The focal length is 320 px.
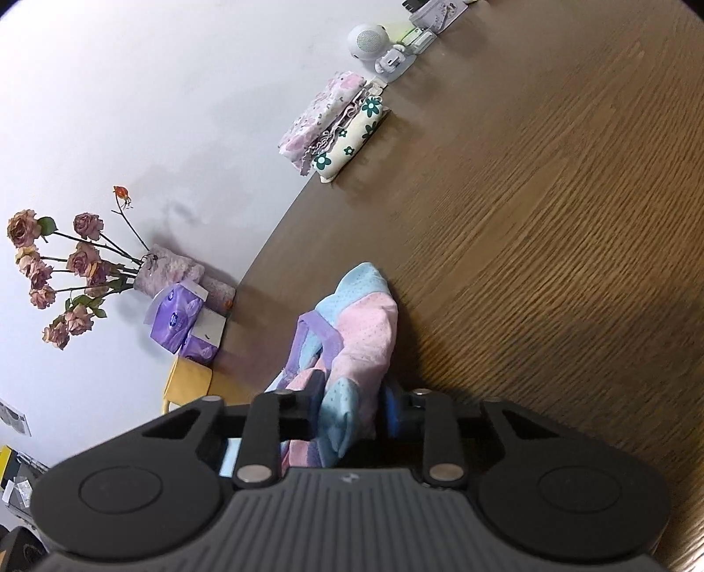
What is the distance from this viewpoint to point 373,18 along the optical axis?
19.84 inches

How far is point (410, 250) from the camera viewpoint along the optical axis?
22.2 centimetres

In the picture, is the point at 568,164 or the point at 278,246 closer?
the point at 568,164

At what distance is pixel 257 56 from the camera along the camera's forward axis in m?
0.528

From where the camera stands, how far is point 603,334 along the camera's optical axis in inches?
3.57

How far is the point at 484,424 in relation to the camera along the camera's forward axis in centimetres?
8.0

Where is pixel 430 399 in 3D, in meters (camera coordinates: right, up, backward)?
(0.024, -0.030, -0.091)

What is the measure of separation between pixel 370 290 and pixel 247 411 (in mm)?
122

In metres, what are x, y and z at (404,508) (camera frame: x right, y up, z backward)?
(0.009, -0.035, -0.045)

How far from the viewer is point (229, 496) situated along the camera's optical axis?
49mm

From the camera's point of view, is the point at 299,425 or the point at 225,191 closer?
the point at 299,425

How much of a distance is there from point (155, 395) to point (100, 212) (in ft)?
2.342

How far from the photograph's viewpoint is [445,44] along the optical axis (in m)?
0.406

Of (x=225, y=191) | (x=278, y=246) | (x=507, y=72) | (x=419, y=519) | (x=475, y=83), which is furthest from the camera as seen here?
(x=225, y=191)

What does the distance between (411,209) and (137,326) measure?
95.1 centimetres

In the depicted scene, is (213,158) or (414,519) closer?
(414,519)

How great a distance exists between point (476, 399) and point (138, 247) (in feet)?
2.843

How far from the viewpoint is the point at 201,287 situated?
0.682 metres

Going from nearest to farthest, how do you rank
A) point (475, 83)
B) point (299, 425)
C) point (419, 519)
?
point (419, 519) < point (299, 425) < point (475, 83)

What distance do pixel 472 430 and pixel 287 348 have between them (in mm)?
263

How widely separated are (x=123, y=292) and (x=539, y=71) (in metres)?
1.033

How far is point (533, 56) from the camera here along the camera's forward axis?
0.191 meters

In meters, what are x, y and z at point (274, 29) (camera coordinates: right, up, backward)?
(-0.157, 0.550, -0.496)
